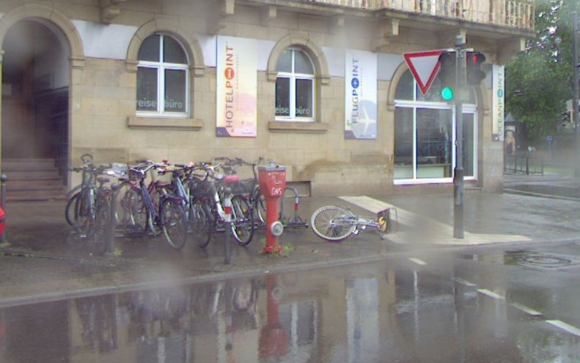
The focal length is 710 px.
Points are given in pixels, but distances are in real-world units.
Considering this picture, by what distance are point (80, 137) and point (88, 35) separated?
201 cm

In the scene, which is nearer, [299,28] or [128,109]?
[128,109]

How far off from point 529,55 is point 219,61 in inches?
2510

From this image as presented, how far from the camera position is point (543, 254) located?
10.1 m

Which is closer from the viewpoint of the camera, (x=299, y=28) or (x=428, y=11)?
(x=299, y=28)

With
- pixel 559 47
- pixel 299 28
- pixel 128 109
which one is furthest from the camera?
pixel 559 47

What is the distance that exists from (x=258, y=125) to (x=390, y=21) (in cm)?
446

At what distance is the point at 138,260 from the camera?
941 cm

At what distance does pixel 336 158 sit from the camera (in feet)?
60.0

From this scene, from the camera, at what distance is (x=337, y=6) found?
17.4 metres

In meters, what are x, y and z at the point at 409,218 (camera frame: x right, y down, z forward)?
(2.17, 0.65, 13.28)

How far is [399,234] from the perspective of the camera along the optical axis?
38.2 feet

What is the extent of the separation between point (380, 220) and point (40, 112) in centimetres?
870

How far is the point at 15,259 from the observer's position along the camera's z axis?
8408mm

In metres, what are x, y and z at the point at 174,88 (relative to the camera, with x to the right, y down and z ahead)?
(-2.76, -2.13, 16.50)

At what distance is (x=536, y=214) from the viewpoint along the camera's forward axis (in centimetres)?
1516

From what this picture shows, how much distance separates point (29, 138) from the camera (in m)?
16.1

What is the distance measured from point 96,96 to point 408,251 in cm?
755

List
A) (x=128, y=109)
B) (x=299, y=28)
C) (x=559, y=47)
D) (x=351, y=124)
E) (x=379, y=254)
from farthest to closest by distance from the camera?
(x=559, y=47) → (x=351, y=124) → (x=299, y=28) → (x=128, y=109) → (x=379, y=254)

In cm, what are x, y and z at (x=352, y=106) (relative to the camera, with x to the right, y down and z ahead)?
(158, -188, 1841)

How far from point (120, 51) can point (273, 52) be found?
3.97 m

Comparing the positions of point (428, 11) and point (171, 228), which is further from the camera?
point (428, 11)

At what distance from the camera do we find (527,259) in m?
9.54
